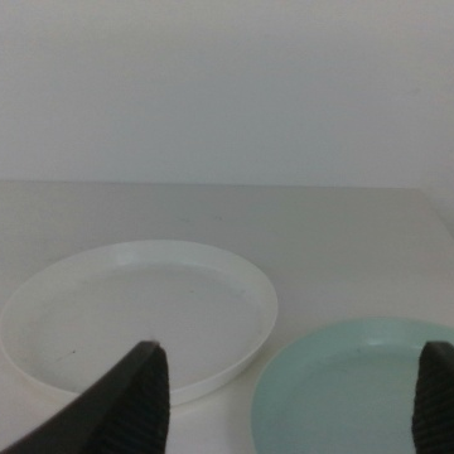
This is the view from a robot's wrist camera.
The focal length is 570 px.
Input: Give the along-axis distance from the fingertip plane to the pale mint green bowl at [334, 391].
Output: Around 7.9 in forward.
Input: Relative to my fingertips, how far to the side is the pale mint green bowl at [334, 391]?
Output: About 1.4 in to the right, I think.
